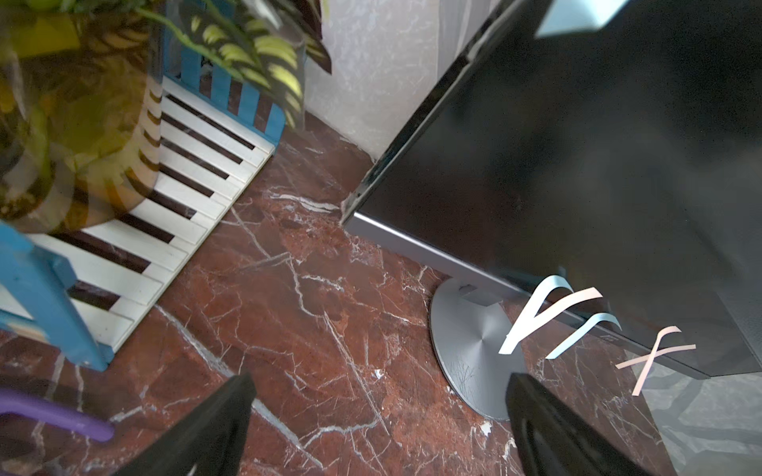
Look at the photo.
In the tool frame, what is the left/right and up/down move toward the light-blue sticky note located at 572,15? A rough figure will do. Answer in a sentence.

Translate 6 cm right and 11 cm up.

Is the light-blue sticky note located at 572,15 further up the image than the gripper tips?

Yes.

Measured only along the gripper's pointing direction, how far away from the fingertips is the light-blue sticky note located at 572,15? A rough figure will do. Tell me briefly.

About 3 cm, forward only.

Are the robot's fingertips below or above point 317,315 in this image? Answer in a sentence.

The robot's fingertips appear below point 317,315 in the image.

